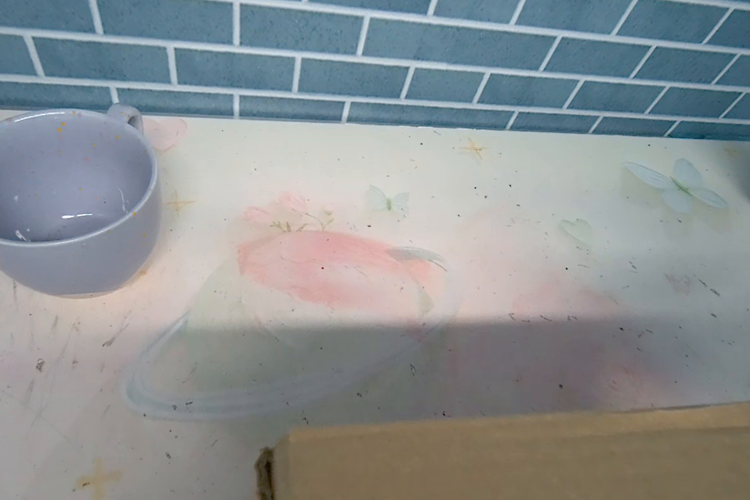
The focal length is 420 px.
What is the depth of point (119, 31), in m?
0.391
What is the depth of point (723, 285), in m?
0.423
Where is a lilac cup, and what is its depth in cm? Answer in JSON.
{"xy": [55, 201], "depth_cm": 33.3}
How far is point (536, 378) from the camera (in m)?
0.325
